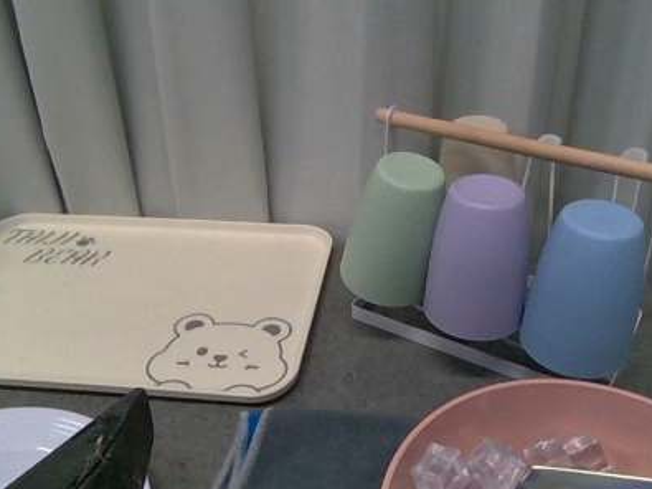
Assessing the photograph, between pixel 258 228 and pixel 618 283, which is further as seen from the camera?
pixel 258 228

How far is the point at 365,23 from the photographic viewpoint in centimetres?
58.5

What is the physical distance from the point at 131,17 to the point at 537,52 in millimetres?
384

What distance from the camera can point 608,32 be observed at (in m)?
0.607

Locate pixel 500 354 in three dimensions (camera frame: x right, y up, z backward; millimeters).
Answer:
(142, -89, -527)

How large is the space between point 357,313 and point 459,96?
23.8cm

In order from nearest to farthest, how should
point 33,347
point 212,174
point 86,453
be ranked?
1. point 86,453
2. point 33,347
3. point 212,174

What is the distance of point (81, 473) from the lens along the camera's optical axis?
7.9cm

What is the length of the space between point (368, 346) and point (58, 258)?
1.159 feet

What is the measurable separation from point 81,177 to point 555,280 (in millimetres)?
518

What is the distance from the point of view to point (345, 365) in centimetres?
54.4

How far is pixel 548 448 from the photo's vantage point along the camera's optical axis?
0.362 metres

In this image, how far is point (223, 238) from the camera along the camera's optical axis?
0.725m

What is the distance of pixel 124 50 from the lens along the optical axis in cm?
66.3

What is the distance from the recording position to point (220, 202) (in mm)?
725

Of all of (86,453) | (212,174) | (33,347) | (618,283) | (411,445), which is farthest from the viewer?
(212,174)

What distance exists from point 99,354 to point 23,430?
11.8cm

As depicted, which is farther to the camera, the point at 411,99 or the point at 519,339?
the point at 411,99

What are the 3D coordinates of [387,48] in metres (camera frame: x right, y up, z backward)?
(0.056, 0.178, -0.599)

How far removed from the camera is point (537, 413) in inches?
14.82

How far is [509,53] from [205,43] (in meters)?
0.279

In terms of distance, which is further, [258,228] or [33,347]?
[258,228]

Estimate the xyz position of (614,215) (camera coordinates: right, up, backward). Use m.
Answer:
(0.187, 0.019, -0.417)
